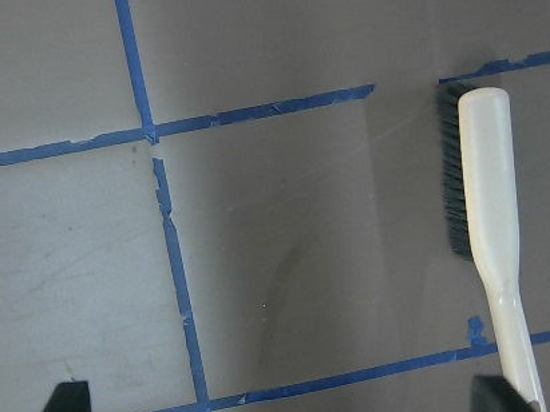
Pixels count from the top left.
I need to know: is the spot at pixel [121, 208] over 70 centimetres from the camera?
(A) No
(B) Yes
(A) No

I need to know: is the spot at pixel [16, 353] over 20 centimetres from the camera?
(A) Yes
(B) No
(A) Yes

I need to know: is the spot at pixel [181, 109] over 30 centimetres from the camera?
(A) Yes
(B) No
(A) Yes

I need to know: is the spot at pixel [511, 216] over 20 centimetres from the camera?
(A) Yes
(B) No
(A) Yes

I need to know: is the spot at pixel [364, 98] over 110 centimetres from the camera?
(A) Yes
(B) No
(B) No

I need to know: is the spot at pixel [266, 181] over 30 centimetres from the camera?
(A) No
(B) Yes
(B) Yes

